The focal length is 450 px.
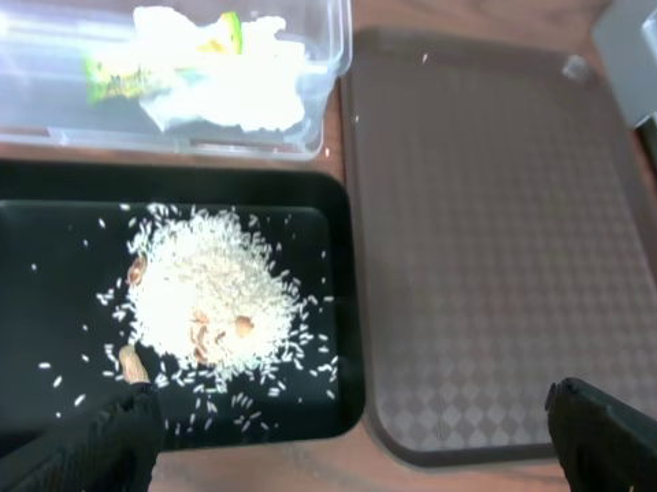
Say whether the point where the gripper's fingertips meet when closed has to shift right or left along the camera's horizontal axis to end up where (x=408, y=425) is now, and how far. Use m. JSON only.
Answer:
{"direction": "right", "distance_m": 0.052}

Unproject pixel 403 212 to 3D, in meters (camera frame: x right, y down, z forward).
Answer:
(0.064, -0.029, 0.377)

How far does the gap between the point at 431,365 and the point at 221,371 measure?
0.495 ft

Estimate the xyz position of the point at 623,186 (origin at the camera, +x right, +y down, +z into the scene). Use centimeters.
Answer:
(29.7, -6.0, 42.8)

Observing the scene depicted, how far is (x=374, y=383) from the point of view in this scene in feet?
1.03

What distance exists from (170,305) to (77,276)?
0.07 metres

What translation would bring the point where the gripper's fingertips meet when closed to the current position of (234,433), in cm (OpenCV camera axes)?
(-6.5, 8.8, 19.5)

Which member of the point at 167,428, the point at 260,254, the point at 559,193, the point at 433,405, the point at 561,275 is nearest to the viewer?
the point at 167,428

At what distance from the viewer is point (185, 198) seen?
13.58 inches

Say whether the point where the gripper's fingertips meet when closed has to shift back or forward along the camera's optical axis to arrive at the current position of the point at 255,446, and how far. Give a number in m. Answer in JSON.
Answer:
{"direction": "forward", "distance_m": 0.192}

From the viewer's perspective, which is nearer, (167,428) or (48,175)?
(167,428)

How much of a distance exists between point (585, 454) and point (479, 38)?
484 millimetres

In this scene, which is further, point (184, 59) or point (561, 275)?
point (561, 275)

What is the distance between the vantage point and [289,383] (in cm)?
30.7

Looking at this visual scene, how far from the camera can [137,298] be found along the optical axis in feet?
1.03

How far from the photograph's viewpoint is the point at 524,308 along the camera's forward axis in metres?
0.36

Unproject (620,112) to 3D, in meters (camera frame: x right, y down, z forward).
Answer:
(0.323, -0.148, 0.471)

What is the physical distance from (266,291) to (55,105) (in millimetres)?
207

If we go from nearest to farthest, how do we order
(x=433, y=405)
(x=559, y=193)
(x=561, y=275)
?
(x=433, y=405) < (x=561, y=275) < (x=559, y=193)

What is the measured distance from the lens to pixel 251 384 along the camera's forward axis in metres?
0.30

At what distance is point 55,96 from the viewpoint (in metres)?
0.33

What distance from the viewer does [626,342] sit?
35.8 centimetres

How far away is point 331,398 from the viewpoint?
30.8 centimetres

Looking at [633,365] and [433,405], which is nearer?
[433,405]

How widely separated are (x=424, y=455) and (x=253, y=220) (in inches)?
8.36

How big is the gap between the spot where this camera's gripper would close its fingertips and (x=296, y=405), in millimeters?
222

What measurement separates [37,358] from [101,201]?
0.12 meters
